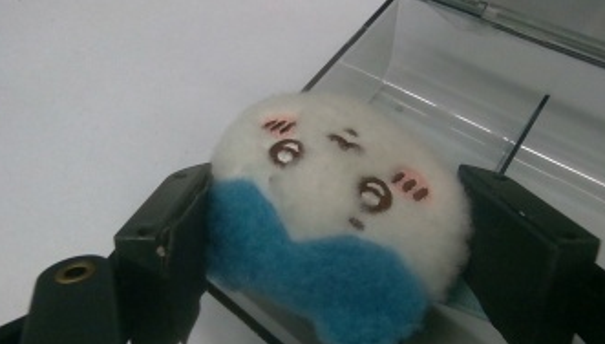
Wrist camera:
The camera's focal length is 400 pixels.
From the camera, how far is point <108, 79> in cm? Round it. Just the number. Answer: 20
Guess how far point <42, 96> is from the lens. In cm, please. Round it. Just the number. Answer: 20
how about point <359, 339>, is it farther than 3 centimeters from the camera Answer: Yes
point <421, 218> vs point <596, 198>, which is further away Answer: point <596, 198>
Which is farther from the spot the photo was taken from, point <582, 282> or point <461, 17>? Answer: point <461, 17>
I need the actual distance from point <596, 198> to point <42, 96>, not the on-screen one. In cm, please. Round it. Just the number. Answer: 25
